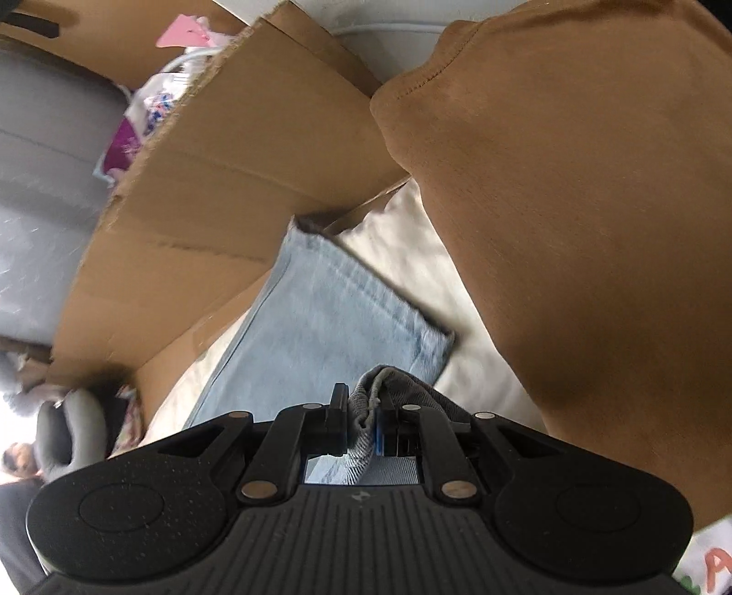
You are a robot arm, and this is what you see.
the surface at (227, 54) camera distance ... 0.15m.
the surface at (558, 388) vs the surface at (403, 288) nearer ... The surface at (558, 388).
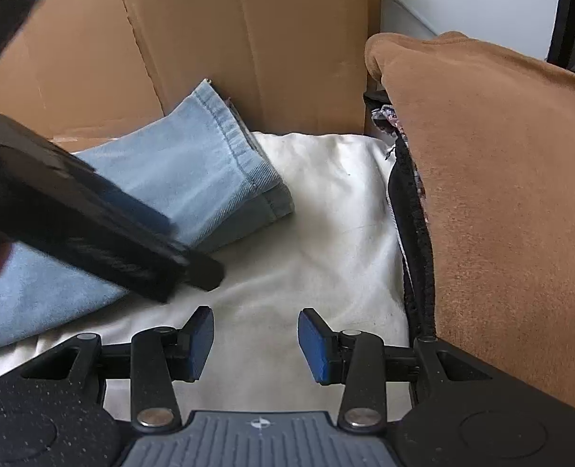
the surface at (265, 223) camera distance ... 0.26m.
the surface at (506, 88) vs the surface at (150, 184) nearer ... The surface at (506, 88).
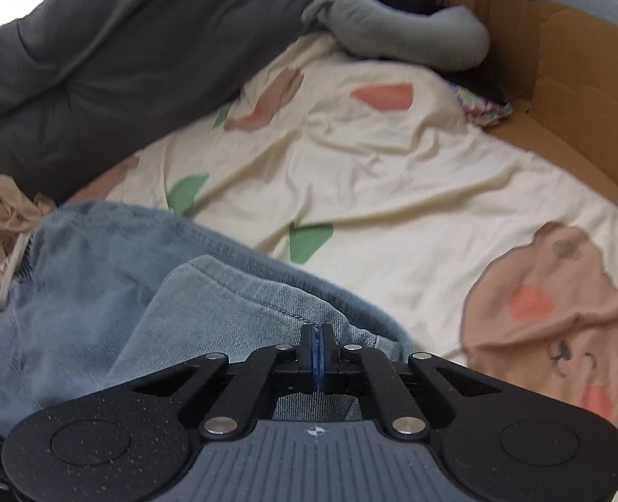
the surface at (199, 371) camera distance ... 0.08m.
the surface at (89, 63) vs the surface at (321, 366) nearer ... The surface at (321, 366).
